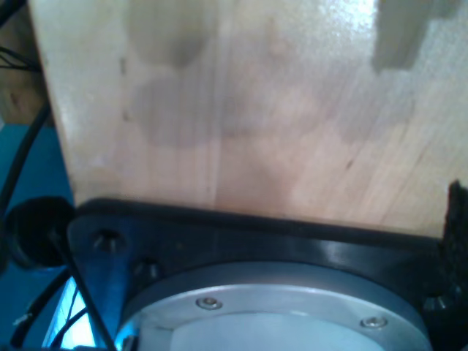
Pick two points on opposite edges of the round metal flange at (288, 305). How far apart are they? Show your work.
True span ≈ 9.7 cm
Edge pixels: (127, 304), (412, 307)
Span in the image = sqrt((412 - 127)^2 + (307 - 304)^2) = 285 px
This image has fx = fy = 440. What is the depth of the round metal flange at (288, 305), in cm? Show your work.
Distance = focal length * true span / span in the image = 440 * 9.7 / 285 = 15.0 cm
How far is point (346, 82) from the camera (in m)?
0.101
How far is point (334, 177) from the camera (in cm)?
12.1
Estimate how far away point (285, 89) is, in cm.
10.3
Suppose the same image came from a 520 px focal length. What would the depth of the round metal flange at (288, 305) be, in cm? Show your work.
Distance = focal length * true span / span in the image = 520 * 9.7 / 285 = 17.7 cm
